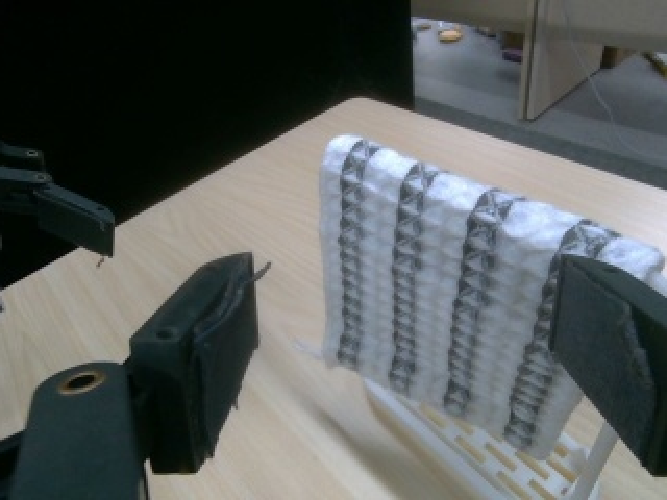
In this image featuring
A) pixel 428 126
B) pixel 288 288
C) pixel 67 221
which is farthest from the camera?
pixel 428 126

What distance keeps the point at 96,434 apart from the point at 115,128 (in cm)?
110.9

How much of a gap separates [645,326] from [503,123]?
1.855 m

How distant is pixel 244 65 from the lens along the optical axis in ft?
4.081

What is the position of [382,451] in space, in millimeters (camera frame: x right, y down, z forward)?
(33, 134, 299)

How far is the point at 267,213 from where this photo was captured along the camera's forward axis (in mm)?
520

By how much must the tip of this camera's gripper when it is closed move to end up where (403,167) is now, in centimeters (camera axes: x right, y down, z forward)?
(1.3, -4.3, 7.5)

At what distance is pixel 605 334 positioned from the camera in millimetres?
79

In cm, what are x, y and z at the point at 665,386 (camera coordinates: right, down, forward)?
(5.1, 2.1, 6.5)

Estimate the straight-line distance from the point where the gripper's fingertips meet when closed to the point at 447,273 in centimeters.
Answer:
8.2

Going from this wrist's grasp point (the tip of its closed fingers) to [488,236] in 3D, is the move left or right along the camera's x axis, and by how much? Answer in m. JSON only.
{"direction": "right", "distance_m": 0.040}

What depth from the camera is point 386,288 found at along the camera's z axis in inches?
8.87

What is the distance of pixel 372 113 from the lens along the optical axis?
0.651 meters

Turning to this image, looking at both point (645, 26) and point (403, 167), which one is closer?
point (403, 167)

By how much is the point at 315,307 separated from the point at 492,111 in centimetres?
169.1

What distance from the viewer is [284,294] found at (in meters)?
0.422

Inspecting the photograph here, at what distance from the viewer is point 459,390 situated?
0.778 ft

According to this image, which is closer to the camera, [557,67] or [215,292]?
[215,292]

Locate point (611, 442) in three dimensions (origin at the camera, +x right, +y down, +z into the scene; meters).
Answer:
(0.120, 0.084, 0.187)

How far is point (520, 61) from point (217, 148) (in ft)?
5.247

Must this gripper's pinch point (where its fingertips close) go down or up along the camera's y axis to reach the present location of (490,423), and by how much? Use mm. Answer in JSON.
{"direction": "down", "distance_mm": 84}

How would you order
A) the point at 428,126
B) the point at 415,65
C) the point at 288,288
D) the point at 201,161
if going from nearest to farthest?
1. the point at 288,288
2. the point at 428,126
3. the point at 201,161
4. the point at 415,65

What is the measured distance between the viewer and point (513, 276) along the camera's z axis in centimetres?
15.8

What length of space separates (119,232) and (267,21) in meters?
0.938

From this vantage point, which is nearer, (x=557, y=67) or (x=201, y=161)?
(x=201, y=161)

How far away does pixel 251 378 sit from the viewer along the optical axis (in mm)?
362

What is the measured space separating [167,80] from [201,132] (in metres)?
0.157
